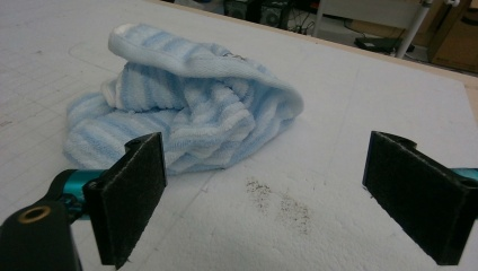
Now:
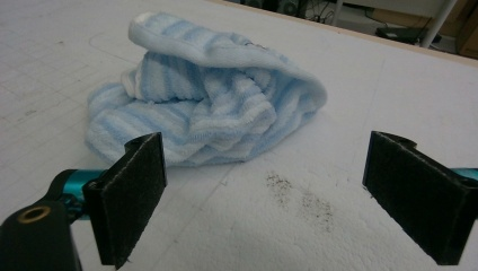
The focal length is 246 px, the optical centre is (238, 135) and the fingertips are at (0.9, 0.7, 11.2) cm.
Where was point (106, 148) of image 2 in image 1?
[85, 158]
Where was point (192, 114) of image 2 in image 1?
[172, 123]
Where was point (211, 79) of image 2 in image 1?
[191, 89]
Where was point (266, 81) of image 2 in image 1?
[244, 90]
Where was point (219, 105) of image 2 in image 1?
[198, 114]
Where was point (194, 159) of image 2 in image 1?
[175, 167]
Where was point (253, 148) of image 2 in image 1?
[233, 155]
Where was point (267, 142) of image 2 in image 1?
[247, 149]
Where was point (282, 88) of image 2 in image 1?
[260, 97]
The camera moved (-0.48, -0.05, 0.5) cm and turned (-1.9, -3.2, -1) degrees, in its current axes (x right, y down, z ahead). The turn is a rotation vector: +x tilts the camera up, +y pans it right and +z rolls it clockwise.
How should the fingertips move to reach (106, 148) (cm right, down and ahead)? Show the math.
In image 1: (85, 158)
Lens distortion: small
Without the rotation = (85, 158) rotated by (1.9, 3.2, 1) degrees = (103, 147)
Shift in x = 103 - 106 = -3 px, too small to triangulate
Depth ≈ 16.4 cm
Right of the camera = (x - centre x) * depth / focal length = (106 - 238) * 16.4 / 246 = -8.8 cm
Down from the camera = (y - centre y) * depth / focal length = (148 - 135) * 16.4 / 246 = 0.9 cm
Offset = (right, down, depth) - fingertips = (-8.8, 0.9, 16.4) - (0.9, 0.7, 11.2) = (-9.7, 0.2, 5.2) cm
Would closing now pinch that exact spot? no
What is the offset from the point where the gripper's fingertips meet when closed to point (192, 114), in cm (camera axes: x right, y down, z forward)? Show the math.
In image 1: (172, 123)
Lens distortion: small
Without the rotation = (172, 123) rotated by (1.9, 3.2, 1) degrees = (187, 114)
Shift in x = 187 - 192 = -5 px, too small to triangulate
Depth ≈ 16.6 cm
Right of the camera = (x - centre x) * depth / focal length = (192 - 238) * 16.6 / 246 = -3.1 cm
Down from the camera = (y - centre y) * depth / focal length = (114 - 135) * 16.6 / 246 = -1.4 cm
Offset = (right, down, depth) - fingertips = (-3.1, -1.4, 16.6) - (0.9, 0.7, 11.2) = (-4.0, -2.1, 5.4) cm
Would closing now pinch that exact spot? no
